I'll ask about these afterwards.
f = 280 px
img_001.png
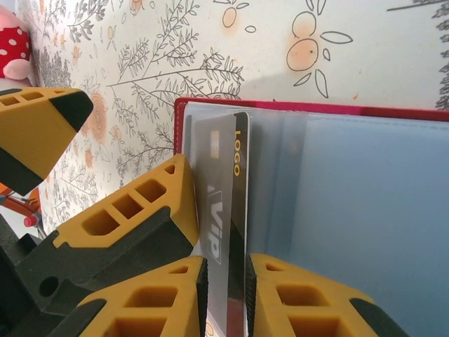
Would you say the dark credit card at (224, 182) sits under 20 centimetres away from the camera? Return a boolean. True
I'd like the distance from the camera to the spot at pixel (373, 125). 8.4 centimetres.
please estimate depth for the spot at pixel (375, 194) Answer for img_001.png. 8.4 centimetres.
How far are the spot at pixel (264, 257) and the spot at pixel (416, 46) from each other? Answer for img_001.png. 7.4 centimetres.
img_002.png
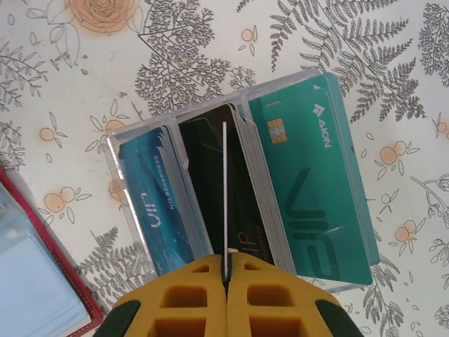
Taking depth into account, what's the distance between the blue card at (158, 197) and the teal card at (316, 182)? 7.7 centimetres.
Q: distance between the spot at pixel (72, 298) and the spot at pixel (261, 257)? 13.2 centimetres.
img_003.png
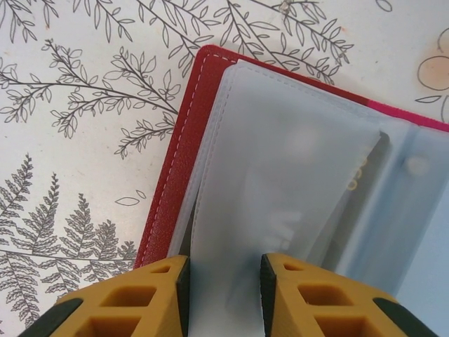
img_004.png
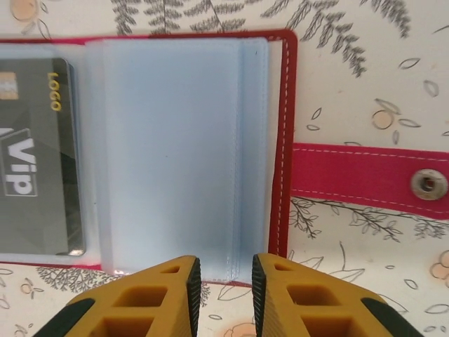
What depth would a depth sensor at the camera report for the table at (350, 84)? 10.5 centimetres.
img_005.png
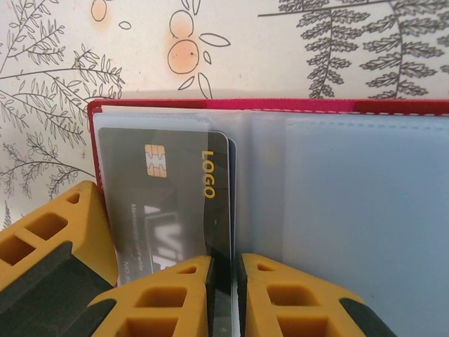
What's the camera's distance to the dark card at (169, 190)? 9.5 centimetres.
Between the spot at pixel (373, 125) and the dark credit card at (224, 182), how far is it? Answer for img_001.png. 5.5 centimetres.
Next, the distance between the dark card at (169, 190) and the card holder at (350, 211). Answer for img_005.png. 5.7 centimetres.
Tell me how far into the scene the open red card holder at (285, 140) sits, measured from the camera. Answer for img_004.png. 11.1 centimetres.
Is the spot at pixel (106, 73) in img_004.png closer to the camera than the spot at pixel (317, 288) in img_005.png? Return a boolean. False
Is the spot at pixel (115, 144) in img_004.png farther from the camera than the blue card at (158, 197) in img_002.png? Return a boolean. False
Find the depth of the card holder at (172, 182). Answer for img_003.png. 10.2 centimetres.
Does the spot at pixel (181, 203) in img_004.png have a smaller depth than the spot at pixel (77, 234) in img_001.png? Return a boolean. False
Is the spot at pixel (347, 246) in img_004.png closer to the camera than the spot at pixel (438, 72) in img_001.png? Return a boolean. False
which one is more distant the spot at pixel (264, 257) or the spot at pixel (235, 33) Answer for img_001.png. The spot at pixel (235, 33).
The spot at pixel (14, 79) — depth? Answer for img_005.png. 14.1 centimetres.
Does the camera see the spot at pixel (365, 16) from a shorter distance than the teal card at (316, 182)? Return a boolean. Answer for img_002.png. False
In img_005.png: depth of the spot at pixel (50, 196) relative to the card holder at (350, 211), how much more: 7.5 centimetres.
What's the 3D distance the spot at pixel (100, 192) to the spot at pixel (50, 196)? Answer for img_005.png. 5.3 centimetres.
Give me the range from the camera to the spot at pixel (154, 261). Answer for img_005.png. 10.7 centimetres.
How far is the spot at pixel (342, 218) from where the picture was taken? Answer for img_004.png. 11.3 centimetres.
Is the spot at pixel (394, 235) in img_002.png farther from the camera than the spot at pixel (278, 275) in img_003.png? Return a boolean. True
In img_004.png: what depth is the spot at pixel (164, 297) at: 6.8 centimetres.
